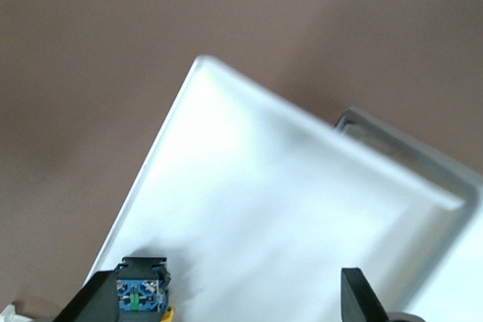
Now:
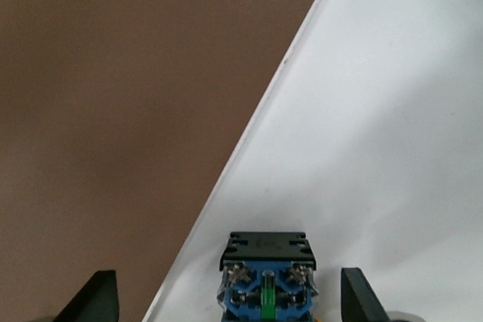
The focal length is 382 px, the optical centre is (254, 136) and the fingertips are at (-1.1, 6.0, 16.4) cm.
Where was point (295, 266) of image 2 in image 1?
[148, 282]
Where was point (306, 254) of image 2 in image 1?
[155, 275]
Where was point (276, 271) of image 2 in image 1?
[138, 285]
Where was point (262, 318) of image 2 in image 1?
[131, 309]
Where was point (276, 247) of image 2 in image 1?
[141, 270]
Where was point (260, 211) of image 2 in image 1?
[138, 245]
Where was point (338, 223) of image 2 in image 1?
[187, 252]
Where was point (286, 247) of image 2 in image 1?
[147, 270]
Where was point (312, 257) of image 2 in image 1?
[160, 276]
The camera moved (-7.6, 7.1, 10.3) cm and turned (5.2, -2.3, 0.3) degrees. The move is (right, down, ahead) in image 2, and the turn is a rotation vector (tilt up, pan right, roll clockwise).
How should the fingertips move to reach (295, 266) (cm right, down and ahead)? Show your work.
Same point in image 1: (148, 282)
Lens distortion: small
Corrected for the turn = (148, 282) rotated by (-5.2, 2.3, -0.3) degrees = (161, 322)
Parallax in x = 161 - 295 = -134 px
Pixels from centre = 161 - 254 = -93 px
Depth = (focal length * move right - pixels from centre * move ahead) / parallax = (382 * (-7.6) - (-93) * 10.3) / (-134) = (-2903.2 - (-957.9)) / (-134) = -1945.3 / (-134) = 14.5 cm
Right of the camera = (x - centre x) * depth / focal length = (295 - 254) * 14.5 / 382 = 1.6 cm
Down from the camera = (y - centre y) * depth / focal length = (266 - 136) * 14.5 / 382 = 4.9 cm
Offset = (right, down, depth) - fingertips = (1.6, 4.9, 14.5) - (-1.1, 6.0, 16.4) = (2.7, -1.1, -1.9) cm
Would the fingertips close on that exact spot? maybe
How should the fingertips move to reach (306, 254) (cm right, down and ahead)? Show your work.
Same point in image 1: (155, 275)
Lens distortion: small
Corrected for the turn = (155, 275) rotated by (-5.2, 2.3, -0.3) degrees = (169, 315)
Parallax in x = 169 - 306 = -137 px
Pixels from centre = 169 - 254 = -85 px
Depth = (focal length * move right - pixels from centre * move ahead) / parallax = (382 * (-7.6) - (-85) * 10.3) / (-137) = (-2903.2 - (-875.5)) / (-137) = -2027.7 / (-137) = 14.8 cm
Right of the camera = (x - centre x) * depth / focal length = (306 - 254) * 14.8 / 382 = 2.0 cm
Down from the camera = (y - centre y) * depth / focal length = (254 - 136) * 14.8 / 382 = 4.6 cm
Offset = (right, down, depth) - fingertips = (2.0, 4.6, 14.8) - (-1.1, 6.0, 16.4) = (3.1, -1.4, -1.6) cm
Would the fingertips close on that exact spot? maybe
